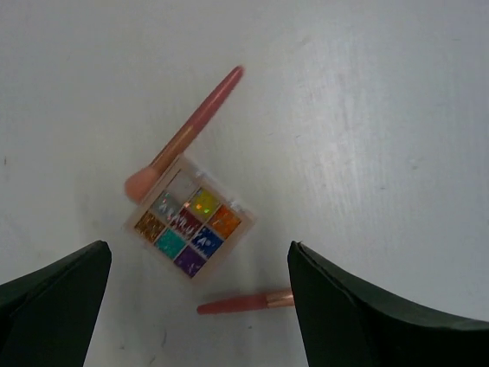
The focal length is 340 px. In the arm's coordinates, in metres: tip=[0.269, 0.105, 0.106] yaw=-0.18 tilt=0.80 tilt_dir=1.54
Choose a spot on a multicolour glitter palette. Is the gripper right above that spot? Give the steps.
Multicolour glitter palette: at (189, 224)
Going straight down, the gripper lands at: (223, 224)
Gap right in the picture ≈ -0.024 m
Gap up in the picture ≈ -0.001 m
Picture right, in the arm's axes = (cos(yaw), sin(yaw)) = (cos(-0.18), sin(-0.18)) = (0.984, -0.179)
Picture up, in the arm's axes = (-sin(yaw), cos(yaw)) = (0.179, 0.984)
Move = gap right · picture right + gap up · picture up = -0.024 · (0.984, -0.179) + (-0.001) · (0.179, 0.984) = (-0.024, 0.003) m
New position = tip + move = (0.269, 0.105) + (-0.024, 0.003) = (0.245, 0.108) m
Length of the move = √((-0.024)² + 0.003²) = 0.024 m
Lined up (within 0.02 m)? 0.024 ≥ 0.02, so no
